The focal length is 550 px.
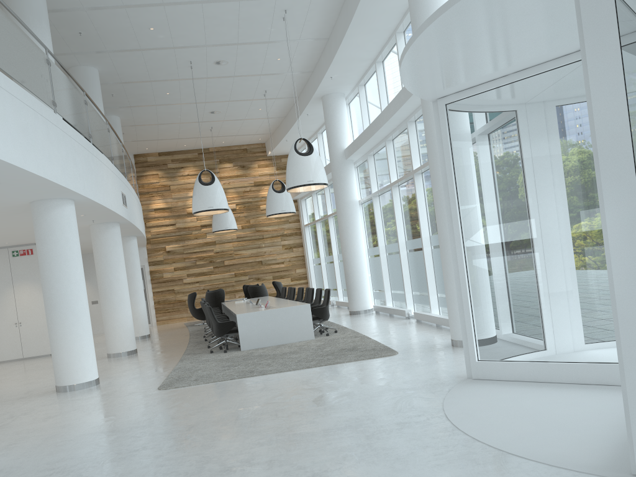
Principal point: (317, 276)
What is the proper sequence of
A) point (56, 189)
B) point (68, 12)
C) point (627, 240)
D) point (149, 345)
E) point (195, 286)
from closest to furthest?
point (627, 240) → point (56, 189) → point (68, 12) → point (149, 345) → point (195, 286)

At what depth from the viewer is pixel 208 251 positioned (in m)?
21.9

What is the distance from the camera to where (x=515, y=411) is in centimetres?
476

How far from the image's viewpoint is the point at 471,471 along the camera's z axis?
143 inches

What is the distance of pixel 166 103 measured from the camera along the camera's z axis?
1589 cm

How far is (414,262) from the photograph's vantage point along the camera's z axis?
498 inches

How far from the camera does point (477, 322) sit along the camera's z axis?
19.8 ft

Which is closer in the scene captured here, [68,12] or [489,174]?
[489,174]

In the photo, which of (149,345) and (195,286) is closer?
(149,345)

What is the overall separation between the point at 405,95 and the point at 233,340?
6.14m

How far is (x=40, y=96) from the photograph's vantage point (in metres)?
7.66

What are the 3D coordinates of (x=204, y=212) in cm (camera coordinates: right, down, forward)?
(-271, -152, 1308)

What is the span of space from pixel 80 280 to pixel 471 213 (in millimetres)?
6400

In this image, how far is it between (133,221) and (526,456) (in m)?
11.9

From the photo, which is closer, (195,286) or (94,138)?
(94,138)

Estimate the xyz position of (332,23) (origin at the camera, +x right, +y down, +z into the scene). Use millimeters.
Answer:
(319, -5539, 12041)

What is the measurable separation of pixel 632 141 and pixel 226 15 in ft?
32.4

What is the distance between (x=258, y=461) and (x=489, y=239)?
331 centimetres

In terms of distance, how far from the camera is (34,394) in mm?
9049

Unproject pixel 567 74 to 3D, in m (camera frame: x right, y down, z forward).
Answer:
(2.35, -1.90, 5.18)

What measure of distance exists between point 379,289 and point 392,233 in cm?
222

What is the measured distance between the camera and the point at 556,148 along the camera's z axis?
5314 millimetres

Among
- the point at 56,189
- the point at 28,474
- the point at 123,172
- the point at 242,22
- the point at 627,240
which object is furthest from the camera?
the point at 123,172
